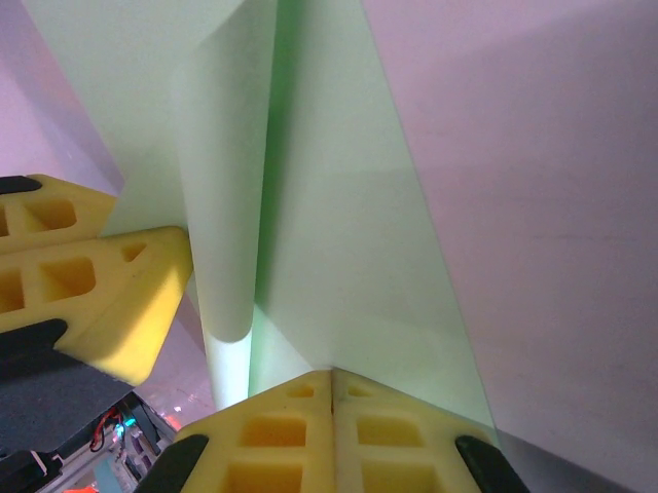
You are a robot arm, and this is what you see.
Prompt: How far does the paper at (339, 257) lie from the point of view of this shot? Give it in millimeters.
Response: About 72 mm

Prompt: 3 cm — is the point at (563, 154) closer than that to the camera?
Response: No

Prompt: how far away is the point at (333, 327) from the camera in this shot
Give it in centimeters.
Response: About 8.4 cm

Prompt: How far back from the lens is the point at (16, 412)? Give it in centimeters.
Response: About 8.6 cm

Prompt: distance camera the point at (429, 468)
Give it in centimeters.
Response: About 5.9 cm

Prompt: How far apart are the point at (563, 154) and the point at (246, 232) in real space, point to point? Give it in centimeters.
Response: About 5.6 cm

